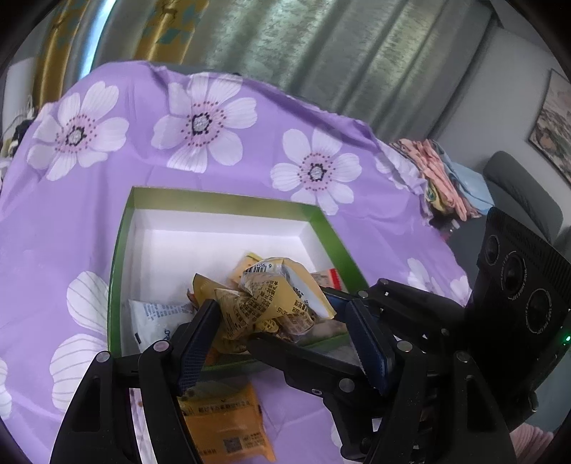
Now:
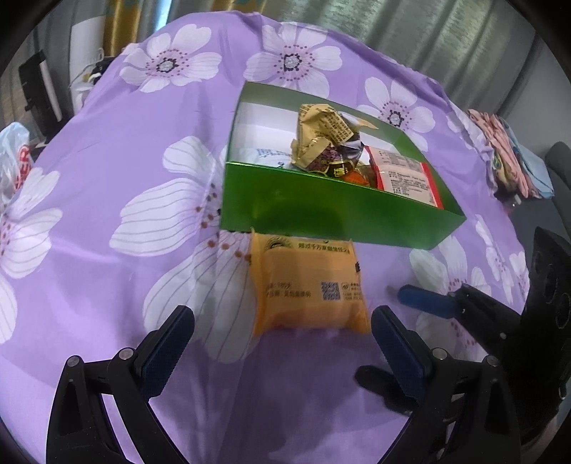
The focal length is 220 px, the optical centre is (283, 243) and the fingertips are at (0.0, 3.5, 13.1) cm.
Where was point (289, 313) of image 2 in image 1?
out of view
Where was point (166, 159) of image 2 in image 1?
[70, 304]
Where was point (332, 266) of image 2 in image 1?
[231, 423]
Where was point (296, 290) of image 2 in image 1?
[203, 449]
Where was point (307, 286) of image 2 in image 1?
[211, 445]
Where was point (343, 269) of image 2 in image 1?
[243, 422]
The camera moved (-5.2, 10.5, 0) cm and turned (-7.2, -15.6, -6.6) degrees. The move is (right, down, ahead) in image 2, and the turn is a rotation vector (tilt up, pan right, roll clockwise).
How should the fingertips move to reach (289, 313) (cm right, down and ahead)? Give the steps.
Match in image 1: out of view, so can't triangulate
Depth: about 12.7 cm
Right of the camera = (x - centre x) * depth / focal length = (289 - 283) * 12.7 / 220 = 0.3 cm
Down from the camera = (y - centre y) * depth / focal length = (313 - 243) * 12.7 / 220 = 4.0 cm
From the fingertips = (right, down, depth) - fingertips = (0.3, 4.0, 12.7) - (0.0, 3.5, 13.1) = (0.3, 0.5, -0.4) cm
Is that point where the fingertips would close? yes
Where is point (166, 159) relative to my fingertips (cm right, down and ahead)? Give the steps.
Match in image 1: (70, 304)
Lens distortion: too large to triangulate
Depth: about 19.2 cm
Right of the camera: about -12.0 cm
Down from the camera: about -8.7 cm
From the fingertips = (right, down, depth) - fingertips = (-12.0, -8.7, 19.2) - (0.0, 3.5, 13.1) = (-12.0, -12.2, 6.1) cm
Is that point where the fingertips would close? no
